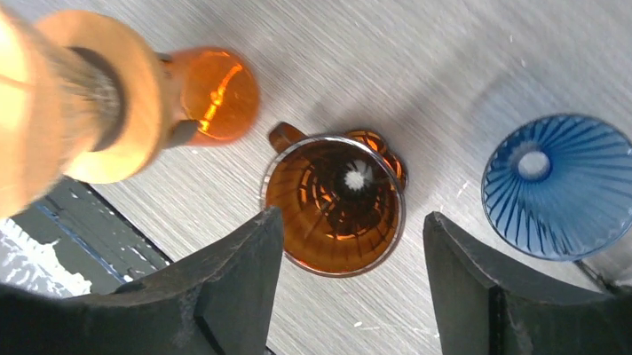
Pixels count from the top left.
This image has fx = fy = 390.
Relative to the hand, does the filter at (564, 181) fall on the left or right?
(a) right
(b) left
(a) right
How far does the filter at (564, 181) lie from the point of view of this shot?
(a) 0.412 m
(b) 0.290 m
(b) 0.290 m
